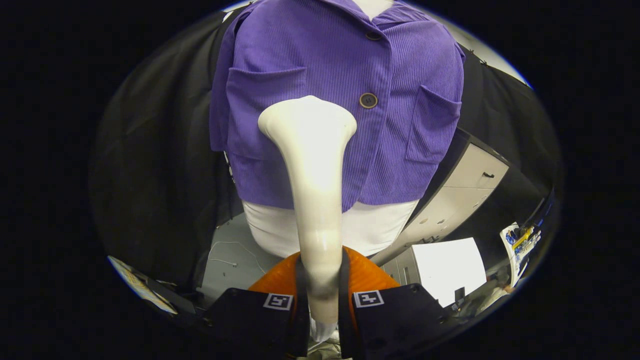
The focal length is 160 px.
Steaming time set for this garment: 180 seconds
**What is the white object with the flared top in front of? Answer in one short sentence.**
It is in front of the purple jacket.

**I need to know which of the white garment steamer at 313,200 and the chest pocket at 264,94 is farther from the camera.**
The chest pocket is more distant.

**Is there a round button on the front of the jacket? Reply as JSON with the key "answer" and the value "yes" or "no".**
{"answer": "yes"}

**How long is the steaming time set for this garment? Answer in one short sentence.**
The steaming time is set to 180 seconds.

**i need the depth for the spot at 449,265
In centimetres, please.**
The depth is 50.0 cm.

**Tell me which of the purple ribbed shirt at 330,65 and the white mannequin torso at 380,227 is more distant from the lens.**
The white mannequin torso, I'd say.

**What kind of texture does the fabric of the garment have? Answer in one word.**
Ribbed

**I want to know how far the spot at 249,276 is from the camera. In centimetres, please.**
Roughly 90.6 cm.

